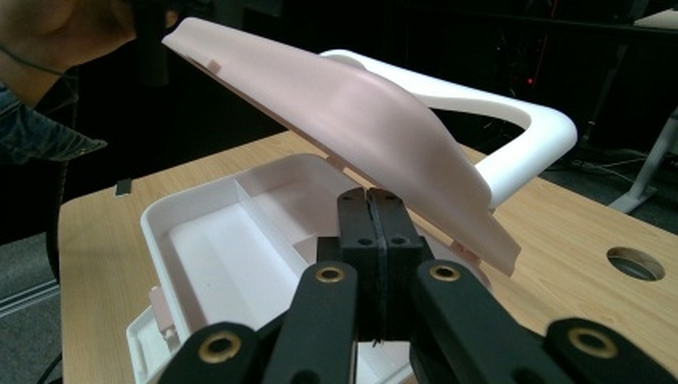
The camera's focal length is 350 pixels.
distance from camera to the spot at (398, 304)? Approx. 7.7 centimeters
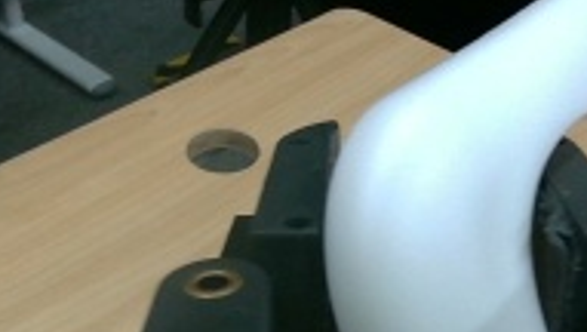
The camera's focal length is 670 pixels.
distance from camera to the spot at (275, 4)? Approx. 152.6 centimeters
